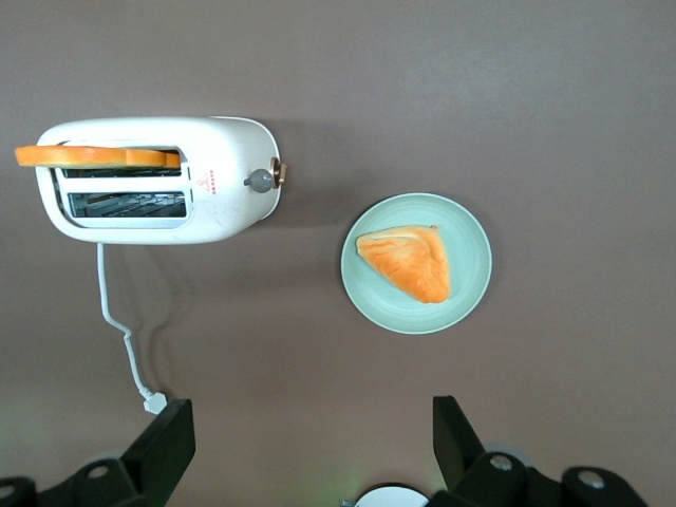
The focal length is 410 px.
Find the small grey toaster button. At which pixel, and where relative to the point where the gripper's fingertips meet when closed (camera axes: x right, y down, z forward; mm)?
(259, 182), offset (-74, -126, 255)

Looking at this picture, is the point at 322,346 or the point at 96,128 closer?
the point at 96,128

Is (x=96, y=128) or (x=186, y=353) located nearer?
(x=96, y=128)

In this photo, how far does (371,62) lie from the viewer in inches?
19.76

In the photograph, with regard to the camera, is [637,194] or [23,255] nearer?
[637,194]

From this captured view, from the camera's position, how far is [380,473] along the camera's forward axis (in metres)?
0.675

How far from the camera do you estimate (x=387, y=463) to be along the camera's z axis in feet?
2.193

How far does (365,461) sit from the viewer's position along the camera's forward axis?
0.671 meters

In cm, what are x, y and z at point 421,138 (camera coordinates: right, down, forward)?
(10.2, -14.8, 52.1)

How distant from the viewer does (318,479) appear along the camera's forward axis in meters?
0.692

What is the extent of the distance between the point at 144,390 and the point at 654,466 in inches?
31.72

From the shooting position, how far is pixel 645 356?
0.572m

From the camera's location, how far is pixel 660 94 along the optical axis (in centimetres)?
47.9

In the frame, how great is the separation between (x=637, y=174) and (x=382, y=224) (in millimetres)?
325

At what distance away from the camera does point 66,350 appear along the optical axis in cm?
67.0

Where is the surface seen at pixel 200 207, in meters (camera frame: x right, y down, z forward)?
(-0.142, -0.047, 0.407)

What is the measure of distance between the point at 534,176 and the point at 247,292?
0.427 m

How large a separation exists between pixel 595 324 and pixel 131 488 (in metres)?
0.627
